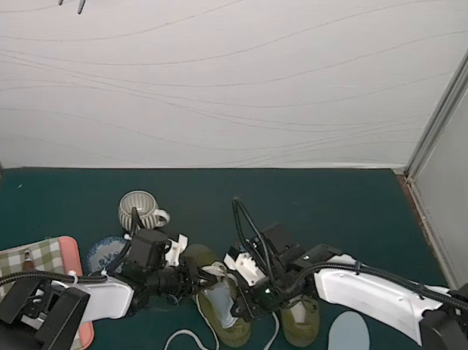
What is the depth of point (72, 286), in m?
0.57
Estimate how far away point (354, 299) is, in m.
0.60
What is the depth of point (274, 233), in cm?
73.8
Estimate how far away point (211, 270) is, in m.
0.94
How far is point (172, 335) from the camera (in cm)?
91.3
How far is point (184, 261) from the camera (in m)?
0.86
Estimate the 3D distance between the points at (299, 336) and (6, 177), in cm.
89.3
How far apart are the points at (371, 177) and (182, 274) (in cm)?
70.0
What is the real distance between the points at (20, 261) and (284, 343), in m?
0.63
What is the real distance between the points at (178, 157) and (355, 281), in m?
0.72
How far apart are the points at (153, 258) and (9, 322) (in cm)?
31.6
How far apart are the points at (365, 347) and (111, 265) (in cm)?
55.3
